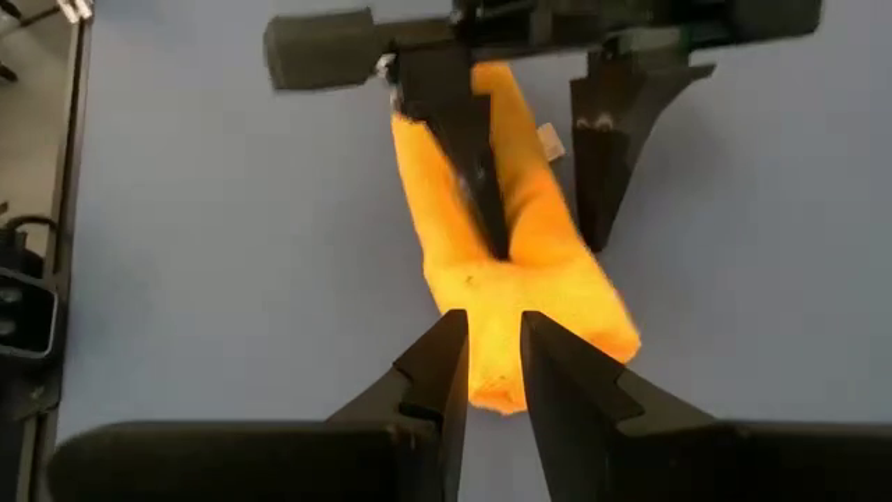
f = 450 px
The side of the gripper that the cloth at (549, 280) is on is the right.
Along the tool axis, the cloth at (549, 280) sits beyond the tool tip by 5.9 centimetres.
